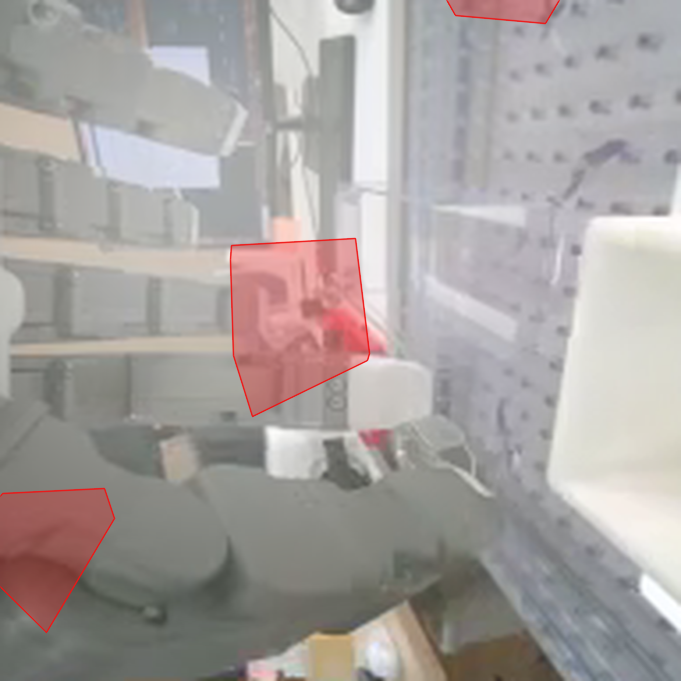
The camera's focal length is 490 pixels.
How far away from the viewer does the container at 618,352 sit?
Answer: around 17.6 cm
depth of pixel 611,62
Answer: around 22.9 cm
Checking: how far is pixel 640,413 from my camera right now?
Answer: around 18.6 cm
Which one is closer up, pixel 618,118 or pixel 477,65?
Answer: pixel 618,118
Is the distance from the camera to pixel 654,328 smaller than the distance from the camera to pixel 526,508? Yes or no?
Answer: yes
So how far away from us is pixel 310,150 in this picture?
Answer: around 109.3 cm
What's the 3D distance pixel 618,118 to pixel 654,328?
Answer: around 11.7 cm
